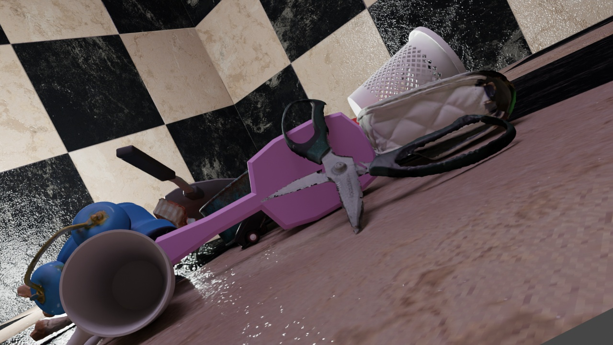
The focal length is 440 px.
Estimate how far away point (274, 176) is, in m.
0.414
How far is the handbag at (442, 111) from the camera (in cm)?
49.7
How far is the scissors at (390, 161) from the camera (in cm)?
37.0
